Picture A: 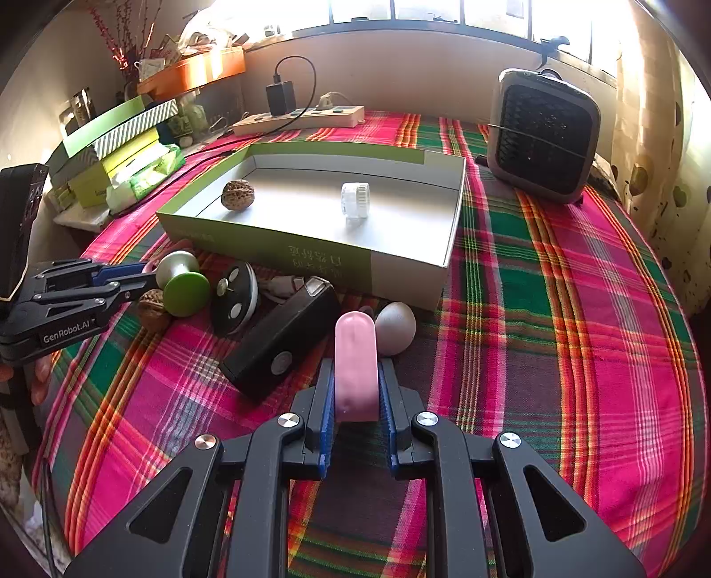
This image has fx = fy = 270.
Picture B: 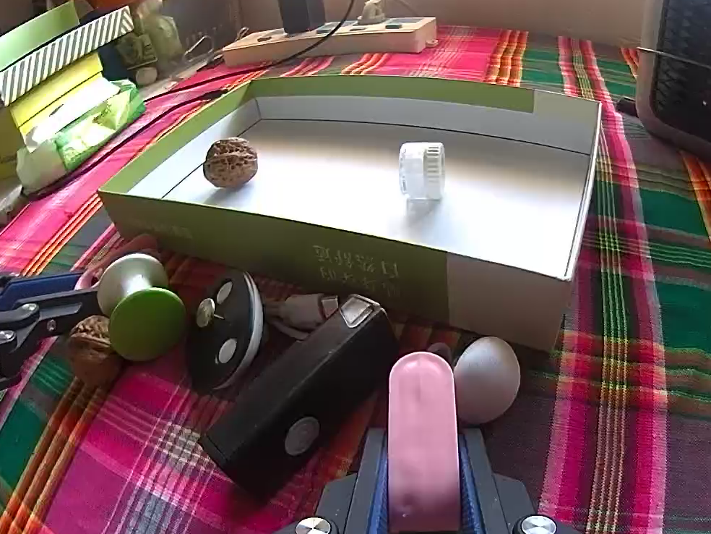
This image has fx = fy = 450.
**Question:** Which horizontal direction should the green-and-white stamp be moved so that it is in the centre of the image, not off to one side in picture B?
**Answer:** right

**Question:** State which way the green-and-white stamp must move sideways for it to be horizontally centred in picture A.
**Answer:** right

